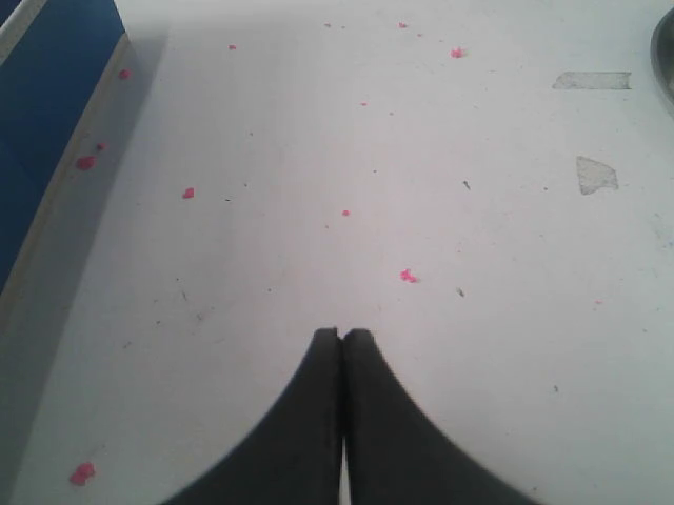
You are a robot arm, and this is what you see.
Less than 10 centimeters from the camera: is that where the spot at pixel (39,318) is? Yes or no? no
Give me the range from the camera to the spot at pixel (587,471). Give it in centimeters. 19.3 centimeters
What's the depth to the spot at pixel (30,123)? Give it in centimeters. 28.6 centimeters
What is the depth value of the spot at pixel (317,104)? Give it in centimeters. 35.2 centimeters
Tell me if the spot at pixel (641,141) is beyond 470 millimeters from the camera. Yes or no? no
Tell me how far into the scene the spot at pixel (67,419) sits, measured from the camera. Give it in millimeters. 215 millimeters
